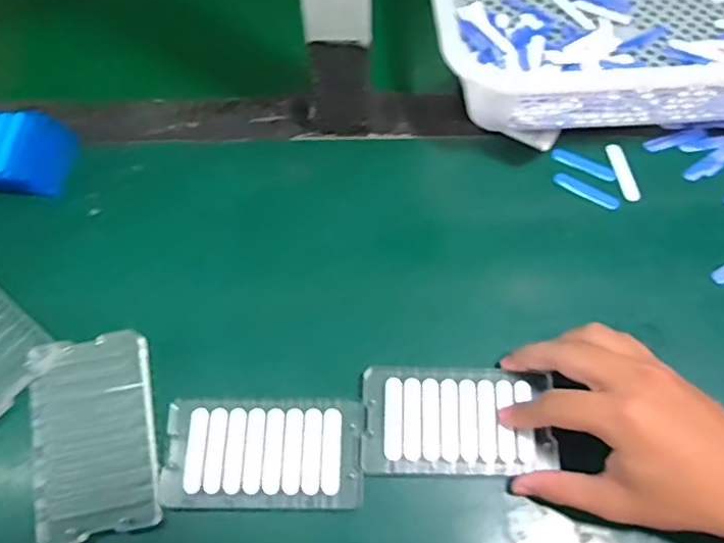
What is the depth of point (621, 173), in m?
0.462
